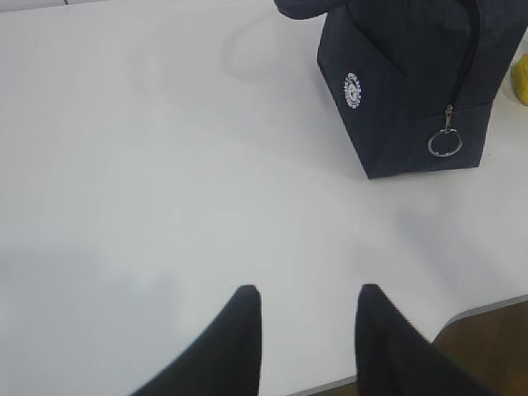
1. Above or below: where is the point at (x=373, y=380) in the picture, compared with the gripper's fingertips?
below
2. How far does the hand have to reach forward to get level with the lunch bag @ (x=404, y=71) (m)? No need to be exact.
0.26
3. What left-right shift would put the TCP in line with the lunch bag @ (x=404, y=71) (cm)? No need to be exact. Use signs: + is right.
+7
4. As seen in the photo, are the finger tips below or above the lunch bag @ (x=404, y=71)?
below
